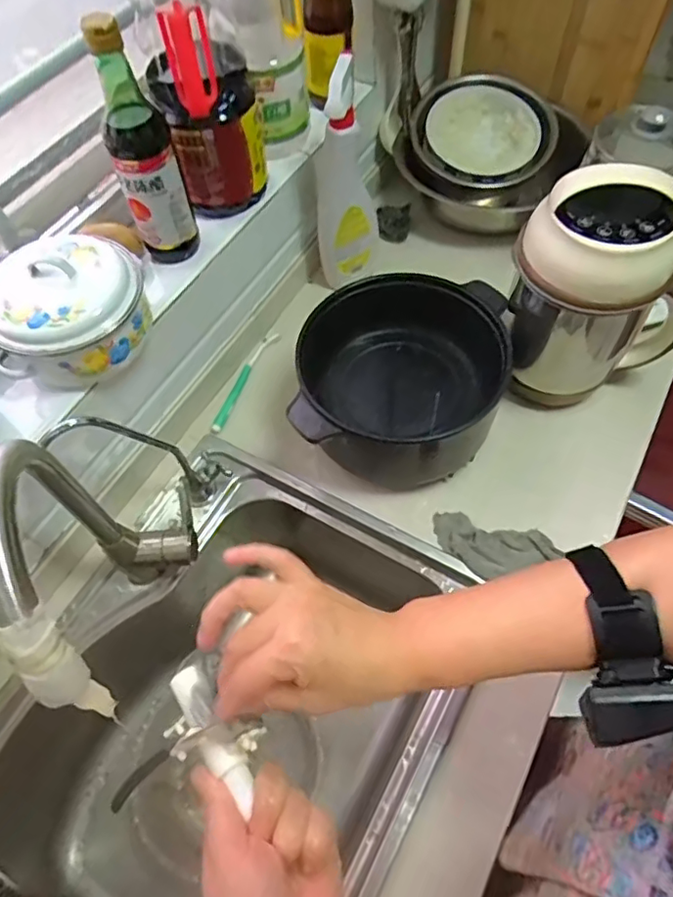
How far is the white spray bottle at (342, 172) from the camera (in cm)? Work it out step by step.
Edges: (340, 53), (349, 281)
Real size parallel to the image plane ≈ 32.0 cm
Apparent size = √((349 − 340)² + (281 − 53)²) = 228 px
Focal length ≈ 570 px
Depth = focal length × real size / apparent size = 570 × 32.0 / 228 = 80.0 cm
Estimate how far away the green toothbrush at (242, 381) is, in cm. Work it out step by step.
Edges: (273, 334), (211, 433)
Real size parallel to the image plane ≈ 16.9 cm
Apparent size = √((273 − 211)² + (433 − 334)²) = 117 px
Depth = focal length × real size / apparent size = 570 × 16.9 / 117 = 82.3 cm
